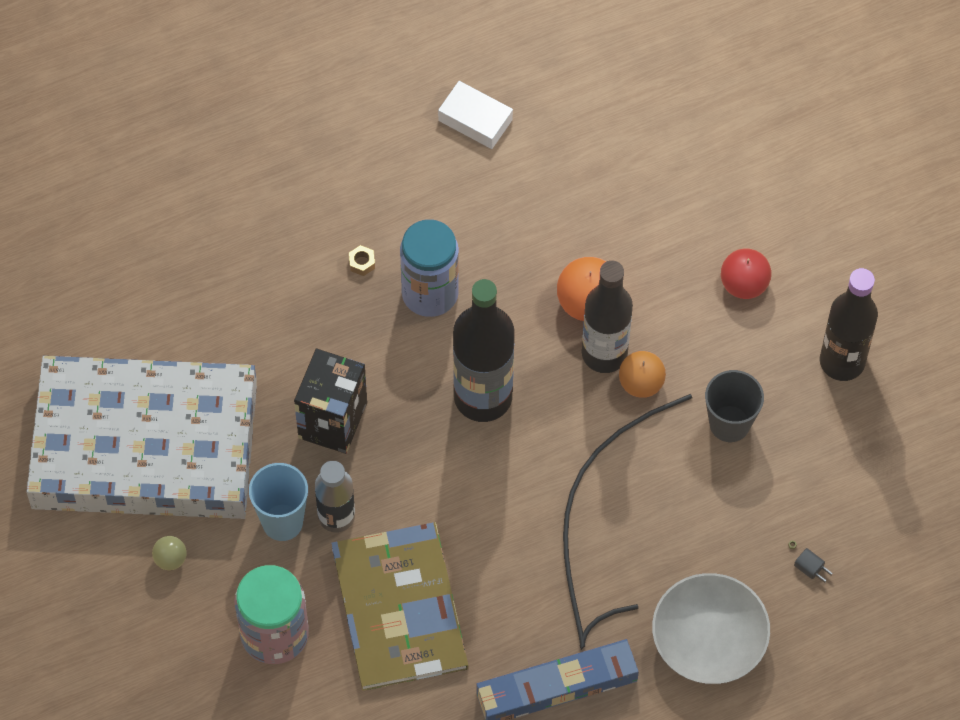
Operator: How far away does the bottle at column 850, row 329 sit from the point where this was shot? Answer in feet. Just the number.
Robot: 13.4
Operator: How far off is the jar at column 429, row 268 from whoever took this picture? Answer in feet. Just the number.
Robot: 13.6
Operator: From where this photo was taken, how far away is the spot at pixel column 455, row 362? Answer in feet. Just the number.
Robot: 13.4
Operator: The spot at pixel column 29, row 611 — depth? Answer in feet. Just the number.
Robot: 13.4
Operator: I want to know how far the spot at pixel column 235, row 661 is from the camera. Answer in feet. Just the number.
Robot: 13.3
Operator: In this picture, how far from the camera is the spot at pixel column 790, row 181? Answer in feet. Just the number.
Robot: 14.3
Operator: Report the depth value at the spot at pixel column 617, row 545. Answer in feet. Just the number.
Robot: 13.5
